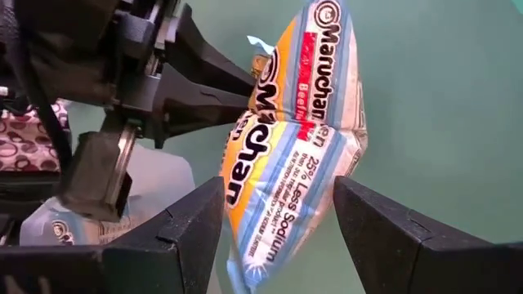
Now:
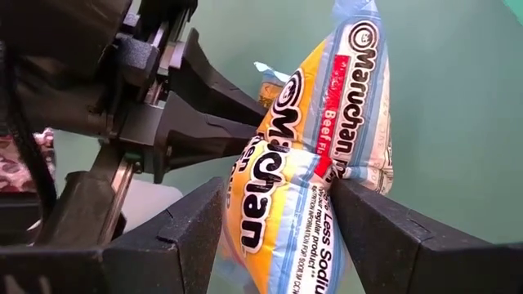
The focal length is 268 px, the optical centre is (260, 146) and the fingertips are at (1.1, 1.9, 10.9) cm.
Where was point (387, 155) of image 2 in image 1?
[358, 118]
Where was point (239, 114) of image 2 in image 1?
[231, 85]
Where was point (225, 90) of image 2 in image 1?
[217, 62]
